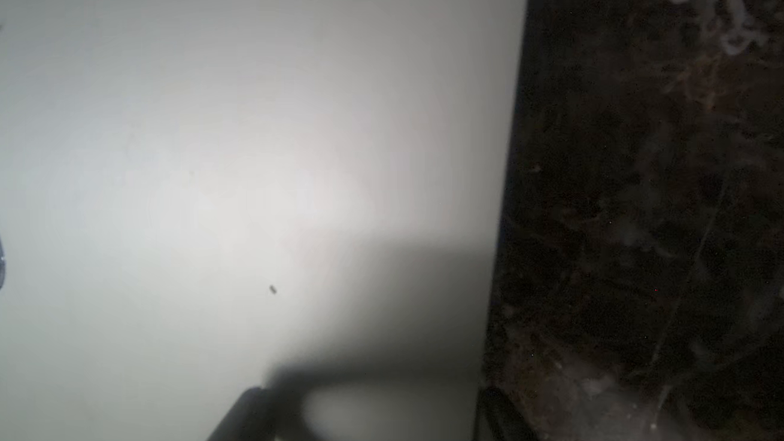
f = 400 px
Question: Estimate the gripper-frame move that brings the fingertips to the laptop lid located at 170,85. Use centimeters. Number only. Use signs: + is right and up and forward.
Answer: [-4.1, 6.6, 2.0]

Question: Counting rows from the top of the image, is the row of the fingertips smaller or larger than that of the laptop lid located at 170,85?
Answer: larger

